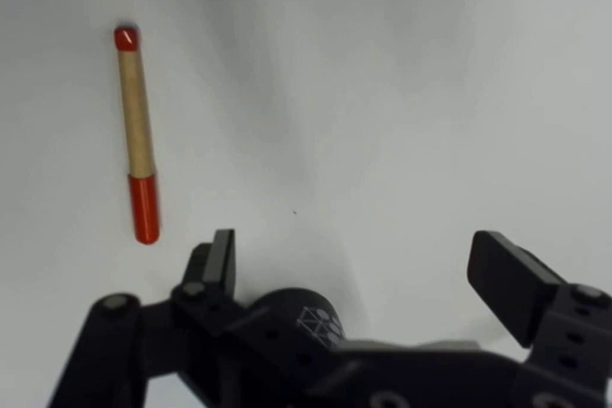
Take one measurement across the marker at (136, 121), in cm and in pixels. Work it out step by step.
Actual size ~ 13.2 cm
Opposite edges: (127, 27), (148, 244)
Apparent size = sqrt((148 - 127)**2 + (244 - 27)**2) = 218 px
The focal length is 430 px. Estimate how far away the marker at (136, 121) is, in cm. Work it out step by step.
Depth = focal length * actual size / apparent size = 430 * 13.2 / 218 = 26.0 cm
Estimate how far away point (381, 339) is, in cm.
37.8
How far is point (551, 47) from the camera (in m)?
0.280
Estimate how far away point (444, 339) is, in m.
0.378
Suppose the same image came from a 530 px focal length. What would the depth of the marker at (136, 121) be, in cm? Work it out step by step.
Depth = focal length * actual size / apparent size = 530 * 13.2 / 218 = 32.1 cm
